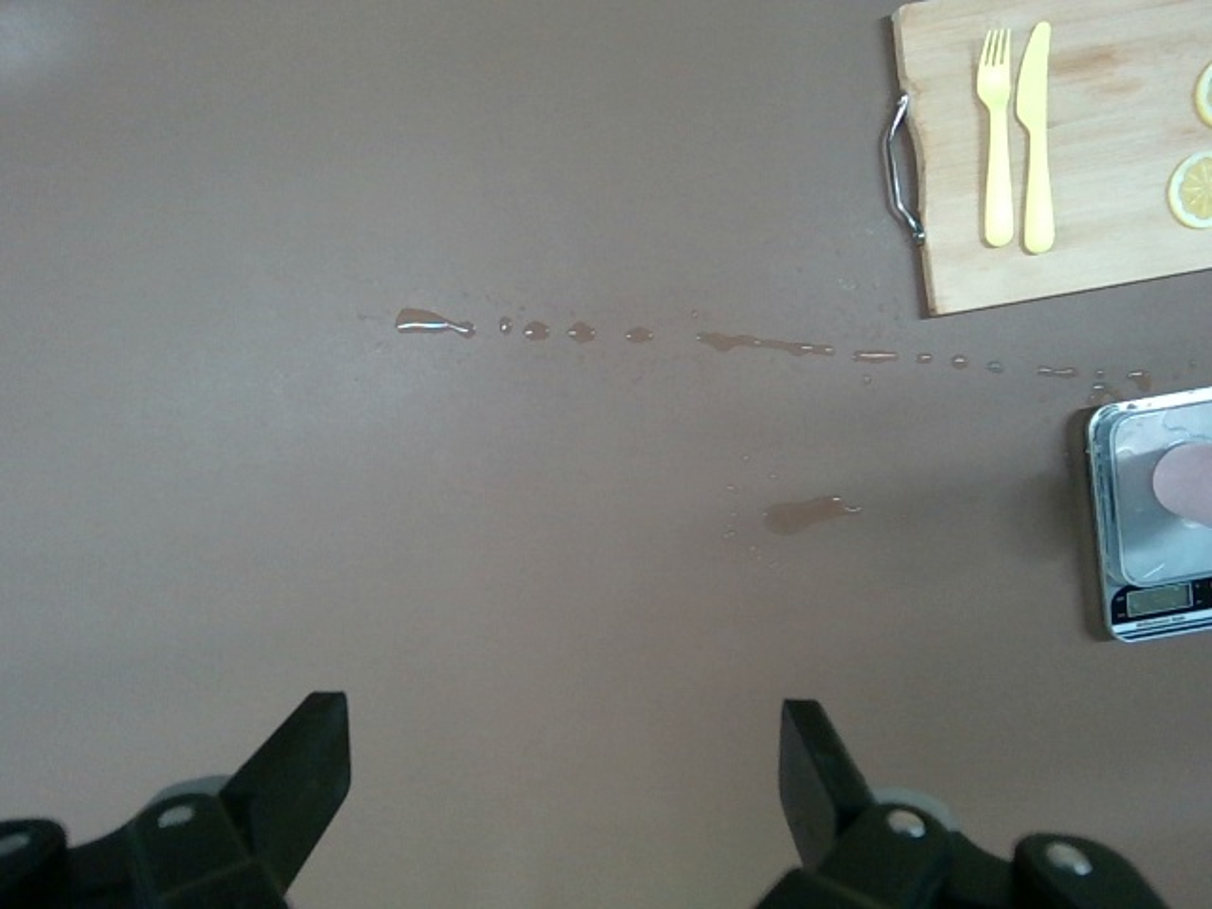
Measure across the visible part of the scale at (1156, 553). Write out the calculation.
Real span ≈ 20.4 cm
Edge pixels: (1147, 398), (1147, 639)
Apparent span = 639 − 398 = 241 px
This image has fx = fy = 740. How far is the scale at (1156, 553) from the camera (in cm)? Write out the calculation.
Depth = focal length × real span ÷ apparent span = 740 × 20.4 ÷ 241 = 62.6 cm
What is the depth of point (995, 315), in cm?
59.8
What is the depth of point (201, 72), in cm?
56.8
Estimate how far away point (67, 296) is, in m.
0.586
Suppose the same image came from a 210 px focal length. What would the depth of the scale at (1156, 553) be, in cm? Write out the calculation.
Depth = focal length × real span ÷ apparent span = 210 × 20.4 ÷ 241 = 17.8 cm
